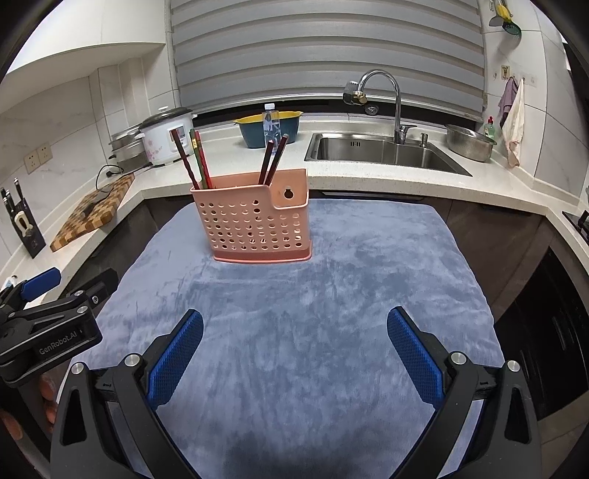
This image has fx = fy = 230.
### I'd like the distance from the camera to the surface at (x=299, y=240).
Looks like 37 centimetres.

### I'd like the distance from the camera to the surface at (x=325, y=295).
Looks like 33 centimetres.

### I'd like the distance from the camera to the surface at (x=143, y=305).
Looks like 33 centimetres.

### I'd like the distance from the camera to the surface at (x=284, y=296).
Looks like 33 centimetres.

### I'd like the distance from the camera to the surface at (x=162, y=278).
Looks like 39 centimetres.

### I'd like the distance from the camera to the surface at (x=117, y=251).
Looks like 57 centimetres.

